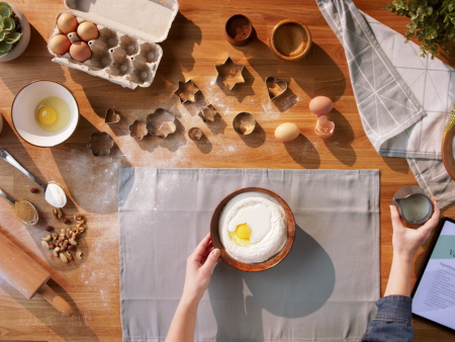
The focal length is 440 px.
How much is the width of the white ceramic bowl at (28, 112)? (in cm)
About 15.5 centimetres across.
What's the camera depth reading for the measuring spoon at (42, 185)? (in cm)
Approximately 104.5 centimetres.
How far is the white ceramic bowl at (28, 112) from me, looking through this camera? (in cm)
Looks like 101.9 centimetres.
Measure the white ceramic bowl at (28, 112) to the measuring spoon at (42, 185), straight line. (in cm)
roughly 17.4 centimetres
